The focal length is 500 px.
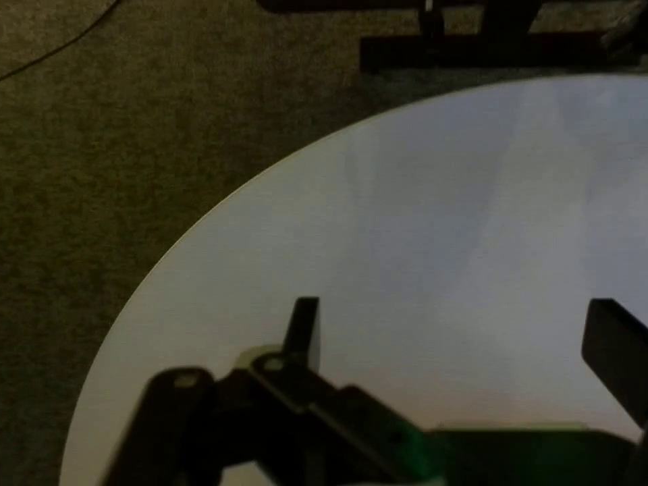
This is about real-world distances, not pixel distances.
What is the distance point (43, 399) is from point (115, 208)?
0.763m

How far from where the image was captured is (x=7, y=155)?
1667mm

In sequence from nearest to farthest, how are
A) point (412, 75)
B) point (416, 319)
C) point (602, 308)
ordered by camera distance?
point (602, 308) < point (416, 319) < point (412, 75)

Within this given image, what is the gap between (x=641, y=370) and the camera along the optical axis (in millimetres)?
122

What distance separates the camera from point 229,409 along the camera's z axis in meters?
0.111

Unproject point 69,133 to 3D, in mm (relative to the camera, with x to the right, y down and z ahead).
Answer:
(-780, -336, 1593)

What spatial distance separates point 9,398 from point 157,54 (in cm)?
131.8

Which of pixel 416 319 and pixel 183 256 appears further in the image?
pixel 183 256

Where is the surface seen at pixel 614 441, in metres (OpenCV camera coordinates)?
(0.053, 0.037, 0.087)

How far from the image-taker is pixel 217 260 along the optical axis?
626mm

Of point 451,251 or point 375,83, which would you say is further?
point 375,83

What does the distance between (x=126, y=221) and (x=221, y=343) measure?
1.077m

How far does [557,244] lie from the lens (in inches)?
20.05

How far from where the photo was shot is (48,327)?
1740mm

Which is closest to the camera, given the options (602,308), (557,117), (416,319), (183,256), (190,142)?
(602,308)

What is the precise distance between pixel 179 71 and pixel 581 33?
1.072 meters

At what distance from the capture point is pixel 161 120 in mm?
1504

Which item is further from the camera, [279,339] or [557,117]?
[279,339]

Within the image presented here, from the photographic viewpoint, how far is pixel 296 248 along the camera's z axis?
1.945 feet

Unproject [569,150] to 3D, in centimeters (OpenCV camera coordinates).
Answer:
(25.1, -9.5, 49.0)

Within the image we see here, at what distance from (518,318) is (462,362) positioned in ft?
0.271

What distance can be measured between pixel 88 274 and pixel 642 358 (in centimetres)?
175.6

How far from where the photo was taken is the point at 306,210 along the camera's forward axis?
0.581 meters
